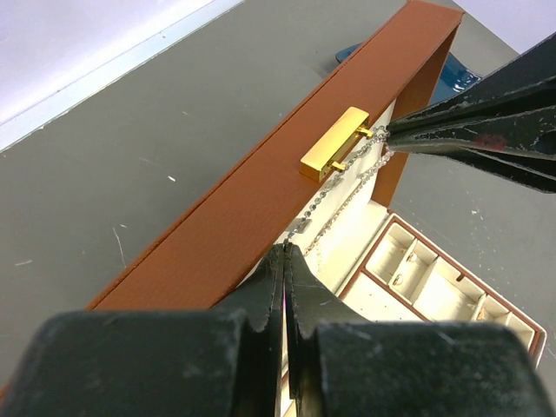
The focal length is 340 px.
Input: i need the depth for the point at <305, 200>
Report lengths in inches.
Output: Depth: 4.2 in.
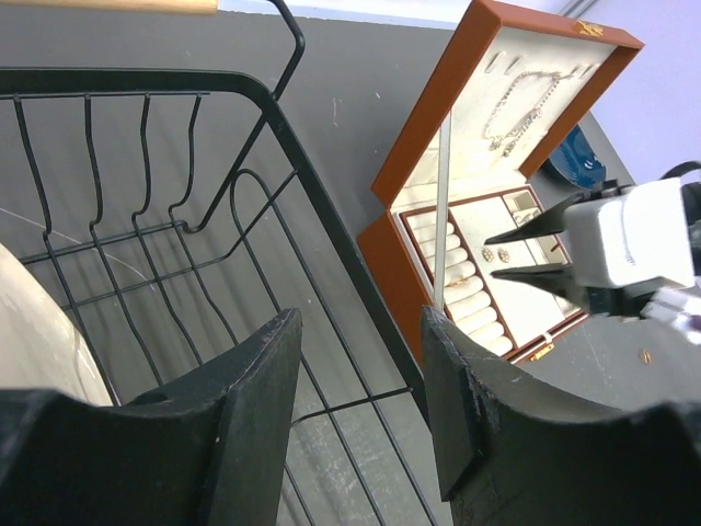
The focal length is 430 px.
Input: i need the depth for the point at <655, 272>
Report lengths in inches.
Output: Depth: 7.6 in.
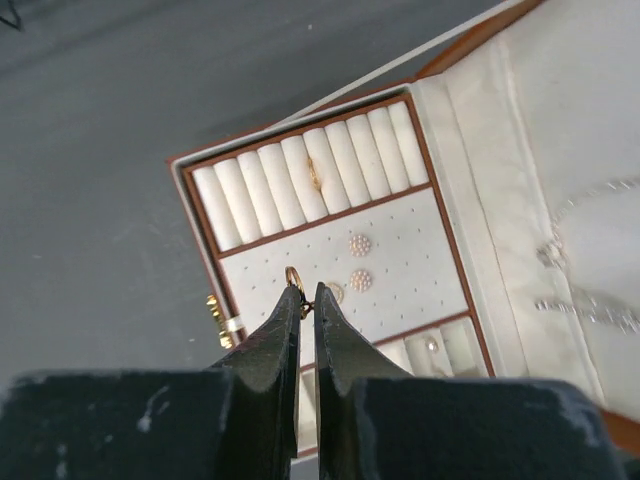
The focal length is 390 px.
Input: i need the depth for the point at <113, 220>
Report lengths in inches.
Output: Depth: 12.4 in.
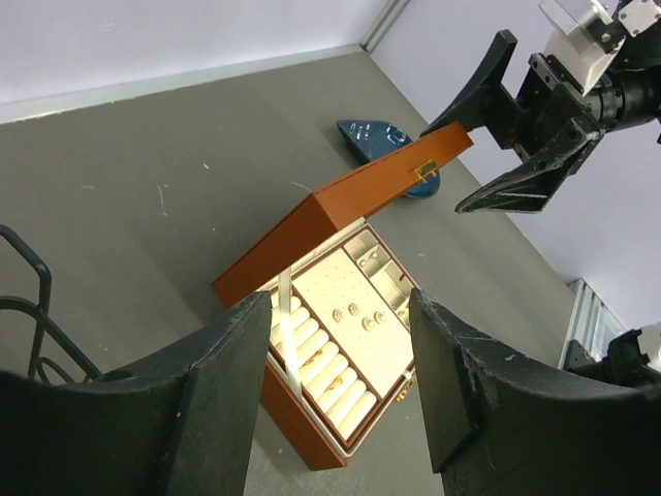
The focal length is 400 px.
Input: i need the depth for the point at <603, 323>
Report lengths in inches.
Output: Depth: 34.2 in.
